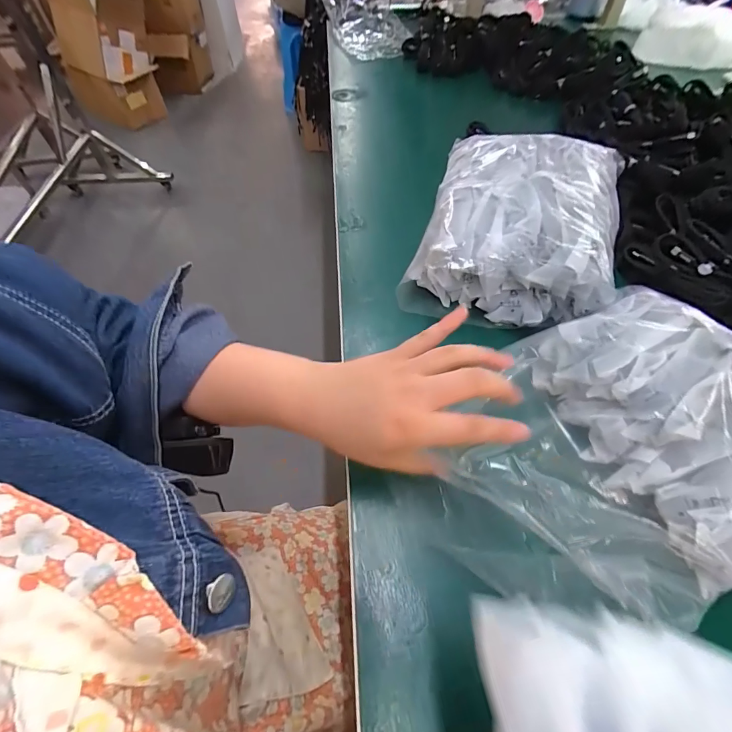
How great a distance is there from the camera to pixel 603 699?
0.138 metres

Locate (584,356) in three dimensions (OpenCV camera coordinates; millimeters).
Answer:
(181, -7, 312)

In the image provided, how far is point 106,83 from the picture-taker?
1901mm

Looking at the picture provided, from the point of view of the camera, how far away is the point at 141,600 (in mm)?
154

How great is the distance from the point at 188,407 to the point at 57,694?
163 mm

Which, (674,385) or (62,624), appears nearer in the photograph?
(62,624)

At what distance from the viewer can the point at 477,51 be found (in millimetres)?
760

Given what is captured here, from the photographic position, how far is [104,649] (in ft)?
0.523

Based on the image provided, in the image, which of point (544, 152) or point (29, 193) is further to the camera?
point (29, 193)

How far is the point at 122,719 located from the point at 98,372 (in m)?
0.175

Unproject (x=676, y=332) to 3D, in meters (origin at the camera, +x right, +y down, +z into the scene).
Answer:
(0.254, -0.027, 0.308)

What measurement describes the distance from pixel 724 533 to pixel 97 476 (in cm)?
38.1

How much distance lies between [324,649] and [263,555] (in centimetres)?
10.9

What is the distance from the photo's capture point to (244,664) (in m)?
0.285

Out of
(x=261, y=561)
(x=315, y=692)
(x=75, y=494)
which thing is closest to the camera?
(x=75, y=494)

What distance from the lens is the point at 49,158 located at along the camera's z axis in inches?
70.15

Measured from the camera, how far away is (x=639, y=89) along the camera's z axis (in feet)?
2.181

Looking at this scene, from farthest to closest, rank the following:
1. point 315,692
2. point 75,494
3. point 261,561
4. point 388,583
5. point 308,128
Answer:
point 308,128 → point 261,561 → point 315,692 → point 388,583 → point 75,494

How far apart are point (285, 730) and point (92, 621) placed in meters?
0.211

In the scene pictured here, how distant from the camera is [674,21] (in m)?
0.772

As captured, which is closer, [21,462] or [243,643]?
[21,462]

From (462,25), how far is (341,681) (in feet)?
3.700

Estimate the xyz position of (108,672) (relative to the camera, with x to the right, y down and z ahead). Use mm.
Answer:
(-108, 129, 158)
